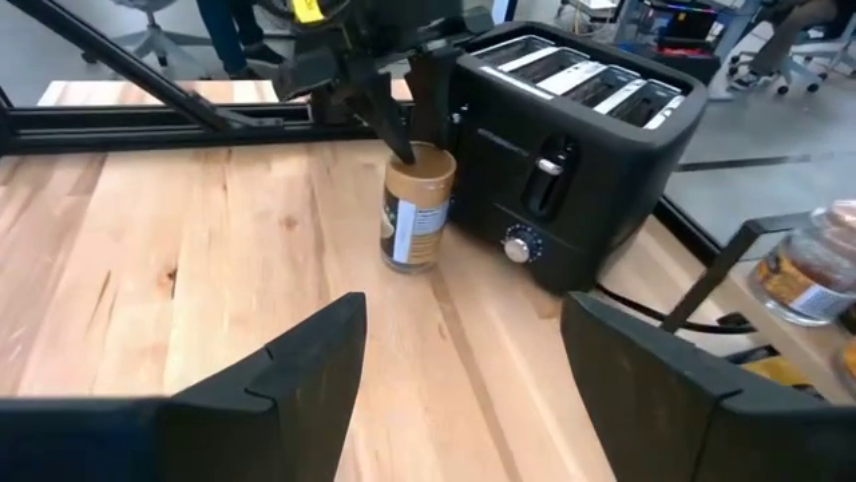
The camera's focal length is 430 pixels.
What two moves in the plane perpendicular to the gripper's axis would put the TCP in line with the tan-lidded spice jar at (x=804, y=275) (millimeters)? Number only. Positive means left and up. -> [-180, -37]
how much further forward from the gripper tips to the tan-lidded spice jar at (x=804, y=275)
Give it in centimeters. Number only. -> 10.0
